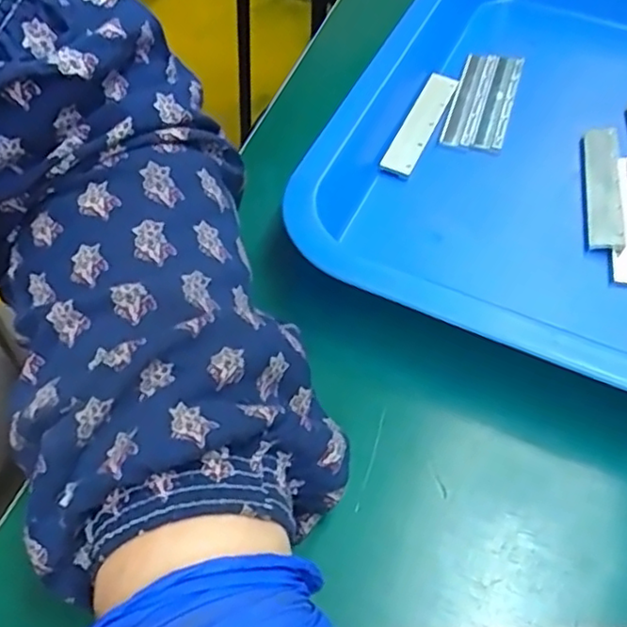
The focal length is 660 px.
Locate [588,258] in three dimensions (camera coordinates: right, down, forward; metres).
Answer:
(0.129, -0.026, 0.308)

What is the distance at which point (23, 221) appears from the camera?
0.247 m

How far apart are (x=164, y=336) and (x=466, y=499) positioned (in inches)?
5.04

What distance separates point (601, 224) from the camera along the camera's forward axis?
1.016 ft

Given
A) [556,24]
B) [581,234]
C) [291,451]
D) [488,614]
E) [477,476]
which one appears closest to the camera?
[291,451]

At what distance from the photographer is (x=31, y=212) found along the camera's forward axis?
24.5 centimetres

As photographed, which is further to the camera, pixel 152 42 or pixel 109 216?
pixel 152 42

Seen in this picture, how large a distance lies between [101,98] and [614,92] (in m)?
0.346

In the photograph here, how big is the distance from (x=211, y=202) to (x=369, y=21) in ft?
3.172

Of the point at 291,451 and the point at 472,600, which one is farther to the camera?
the point at 472,600

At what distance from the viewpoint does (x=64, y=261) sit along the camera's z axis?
0.230 m

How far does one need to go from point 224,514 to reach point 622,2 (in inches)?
15.67

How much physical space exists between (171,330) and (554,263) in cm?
18.8

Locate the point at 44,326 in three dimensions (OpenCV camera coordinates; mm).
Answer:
(-89, 4, 218)

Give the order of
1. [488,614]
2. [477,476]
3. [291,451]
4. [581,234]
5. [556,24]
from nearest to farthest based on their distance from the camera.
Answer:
[291,451] < [488,614] < [477,476] < [581,234] < [556,24]

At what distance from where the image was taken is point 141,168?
239 mm

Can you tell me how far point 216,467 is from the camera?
18.6cm

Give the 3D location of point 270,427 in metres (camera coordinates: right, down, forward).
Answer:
(-0.013, 0.034, 0.194)

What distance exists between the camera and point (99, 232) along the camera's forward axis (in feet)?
0.750

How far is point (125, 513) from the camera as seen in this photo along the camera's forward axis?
17.9cm

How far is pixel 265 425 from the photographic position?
19.3cm

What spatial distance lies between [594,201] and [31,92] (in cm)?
25.1

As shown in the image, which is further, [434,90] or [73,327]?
[434,90]
